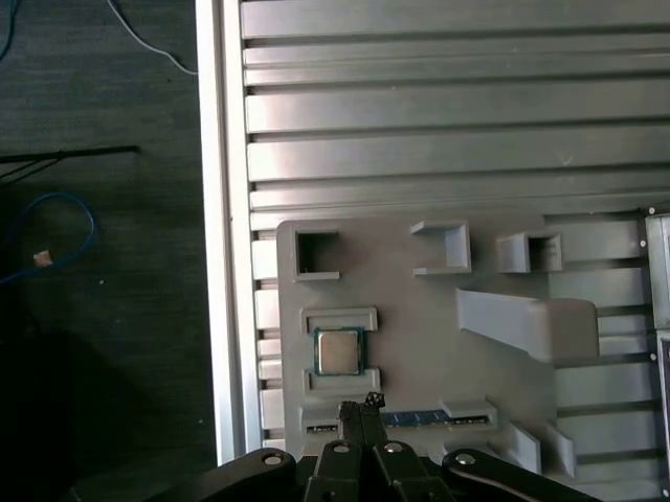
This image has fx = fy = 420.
How far does the cpu at [337, 352] sit from the surface at [333, 366]? 11 millimeters
How far off is the surface at [296, 289] from the surface at [376, 69]? 193 millimeters
Could you tell me how far apart the surface at [160, 97] and the surface at [76, 466] really are? 1076 millimeters
At which pixel can you see a grey fixture plate, and how far away, in millimeters? [419, 335], 330 millimeters
Locate the long blue-green memory stick and estimate the distance from the camera (millimeters). [419, 419], 313 millimeters
